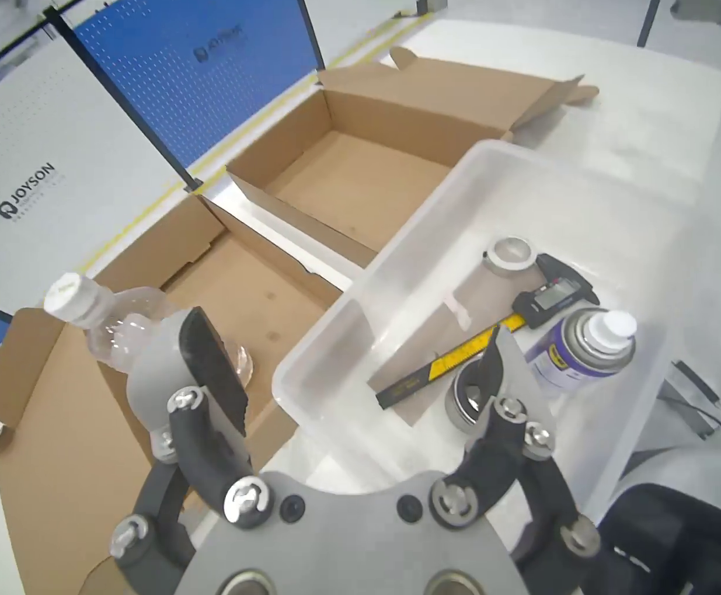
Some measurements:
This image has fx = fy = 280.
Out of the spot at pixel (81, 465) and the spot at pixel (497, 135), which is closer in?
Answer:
the spot at pixel (81, 465)
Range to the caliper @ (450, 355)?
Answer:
roughly 26.5 cm
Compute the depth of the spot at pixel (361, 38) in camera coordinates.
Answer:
roughly 246.6 cm
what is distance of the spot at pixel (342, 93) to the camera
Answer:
roughly 44.5 cm
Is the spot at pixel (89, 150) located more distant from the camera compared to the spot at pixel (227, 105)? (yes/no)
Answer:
no
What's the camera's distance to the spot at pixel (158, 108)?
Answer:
roughly 171.2 cm
